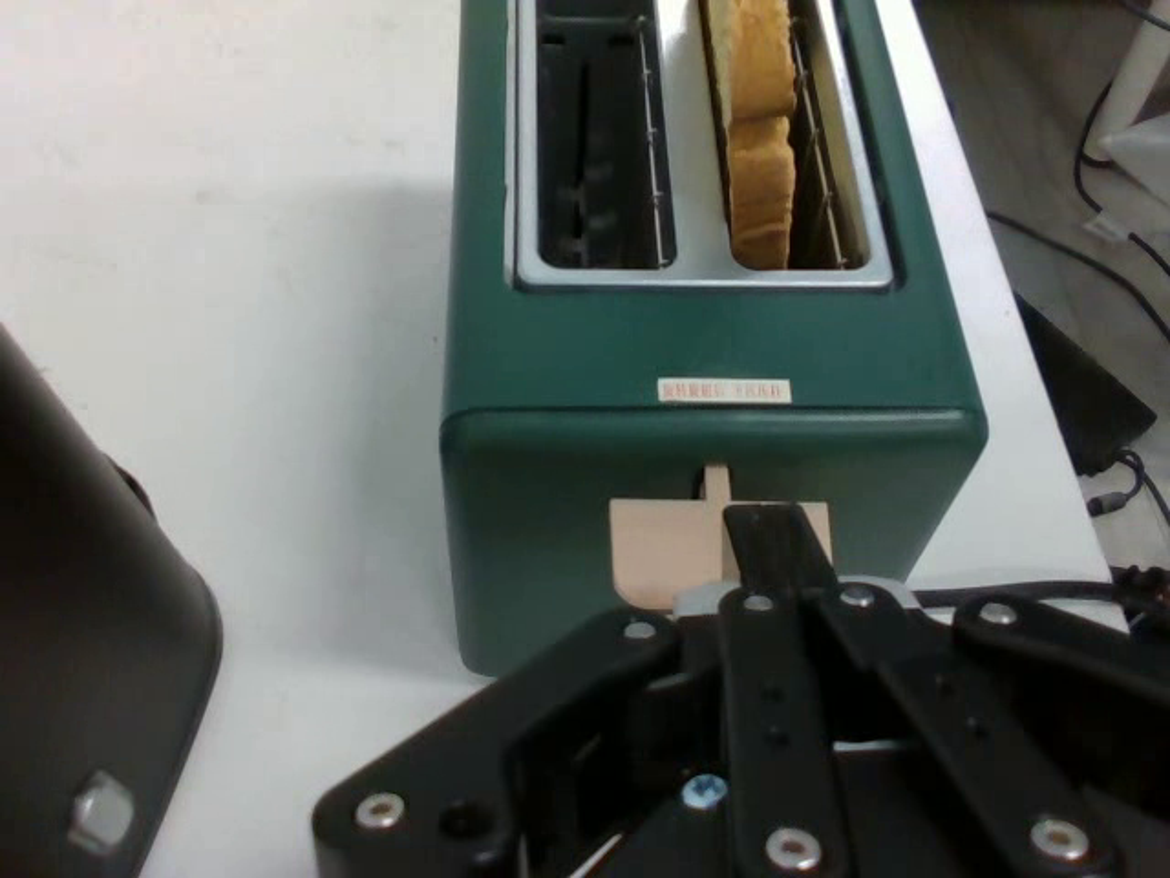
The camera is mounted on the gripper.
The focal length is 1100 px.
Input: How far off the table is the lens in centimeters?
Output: 36.0
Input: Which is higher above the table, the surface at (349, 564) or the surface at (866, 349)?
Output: surface at (866, 349)
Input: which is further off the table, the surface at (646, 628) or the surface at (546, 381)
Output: surface at (646, 628)
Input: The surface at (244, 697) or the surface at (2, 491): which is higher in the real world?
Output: surface at (2, 491)
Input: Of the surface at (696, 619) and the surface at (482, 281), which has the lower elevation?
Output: surface at (482, 281)
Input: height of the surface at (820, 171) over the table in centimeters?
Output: 14.3
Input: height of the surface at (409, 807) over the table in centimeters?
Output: 24.6
